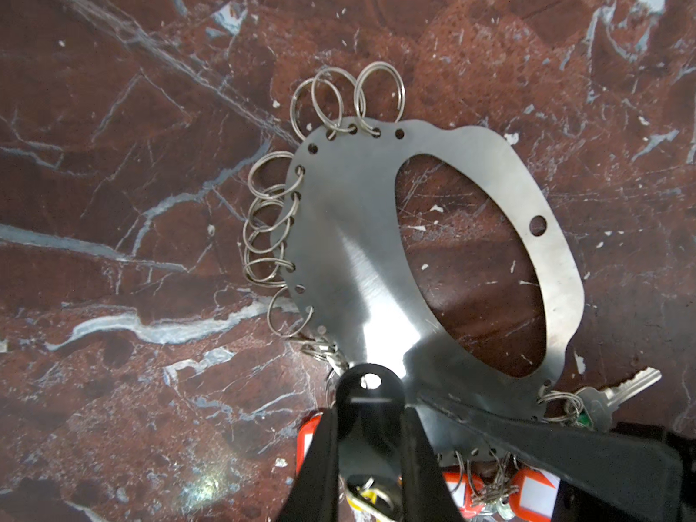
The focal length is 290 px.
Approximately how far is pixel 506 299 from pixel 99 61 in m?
0.20

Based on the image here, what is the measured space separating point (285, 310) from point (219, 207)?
0.05 m

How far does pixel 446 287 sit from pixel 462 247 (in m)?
0.02

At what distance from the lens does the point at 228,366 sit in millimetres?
150

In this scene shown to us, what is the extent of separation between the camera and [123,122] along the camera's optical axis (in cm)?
12.8

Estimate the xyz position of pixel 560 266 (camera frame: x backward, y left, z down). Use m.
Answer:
(-0.133, -0.103, 0.003)

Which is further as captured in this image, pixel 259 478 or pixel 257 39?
pixel 259 478

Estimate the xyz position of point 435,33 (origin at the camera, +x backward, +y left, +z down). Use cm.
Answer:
(-11.6, -3.6, -8.6)

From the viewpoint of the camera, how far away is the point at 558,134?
4.79 inches

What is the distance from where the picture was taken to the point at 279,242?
0.14 meters

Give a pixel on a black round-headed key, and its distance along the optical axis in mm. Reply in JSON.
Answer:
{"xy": [370, 384], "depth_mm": 93}

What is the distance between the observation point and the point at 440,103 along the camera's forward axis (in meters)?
0.12

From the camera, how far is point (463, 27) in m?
0.12

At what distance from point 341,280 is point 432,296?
0.146 ft

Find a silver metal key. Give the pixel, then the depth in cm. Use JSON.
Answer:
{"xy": [619, 388], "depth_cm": 14.6}

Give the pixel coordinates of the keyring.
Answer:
(352, 235)

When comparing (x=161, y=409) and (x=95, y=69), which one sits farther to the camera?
(x=161, y=409)

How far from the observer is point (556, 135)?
0.400 feet

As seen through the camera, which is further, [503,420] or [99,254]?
[99,254]

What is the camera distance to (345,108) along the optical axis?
12.3 cm
